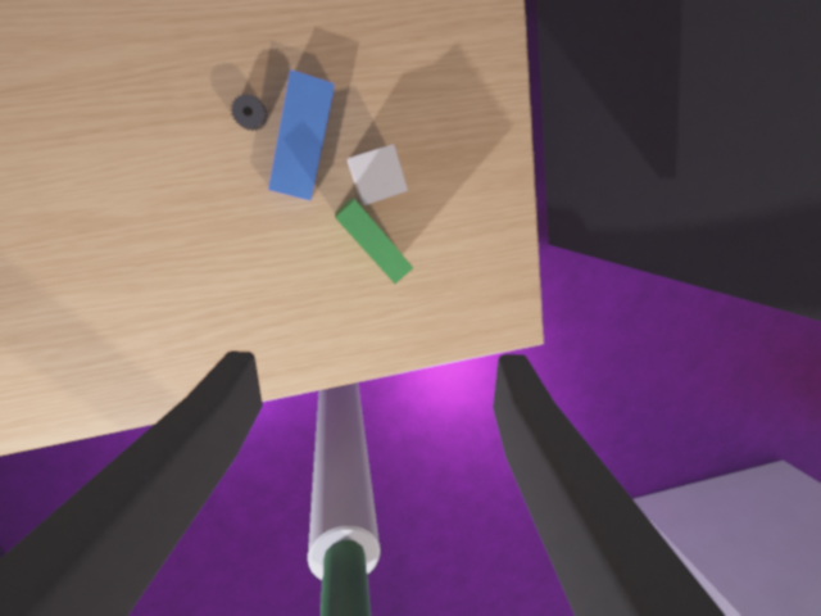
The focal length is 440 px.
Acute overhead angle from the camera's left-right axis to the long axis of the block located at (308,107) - 75 deg
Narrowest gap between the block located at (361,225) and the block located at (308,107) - 3 cm
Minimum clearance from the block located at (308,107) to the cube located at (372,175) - 3 cm
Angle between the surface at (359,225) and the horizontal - 0 deg
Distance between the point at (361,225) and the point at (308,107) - 13 cm
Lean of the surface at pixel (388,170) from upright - 90 deg
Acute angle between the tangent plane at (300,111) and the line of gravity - 90 deg
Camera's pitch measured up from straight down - 18 deg
